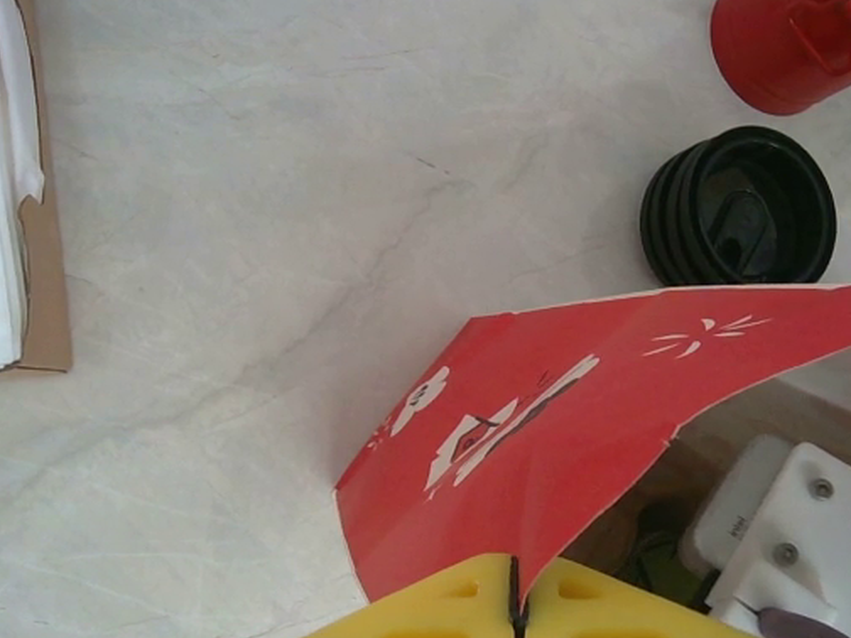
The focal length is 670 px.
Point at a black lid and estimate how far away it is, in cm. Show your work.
Position in the image: (738, 211)
Edges: (642, 207), (832, 203)
Size in pixels = sqrt((832 - 642)^2 + (207 - 203)^2) = 190 px
Physical size: about 9.8 cm
Distance from the camera = focal length * physical size / size in pixels = 670 * 9.8 / 190 = 34.6 cm
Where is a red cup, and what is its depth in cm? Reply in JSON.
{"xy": [814, 17], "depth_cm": 33.1}
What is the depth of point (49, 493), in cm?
27.4
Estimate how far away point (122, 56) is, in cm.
29.3
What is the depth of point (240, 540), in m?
0.297
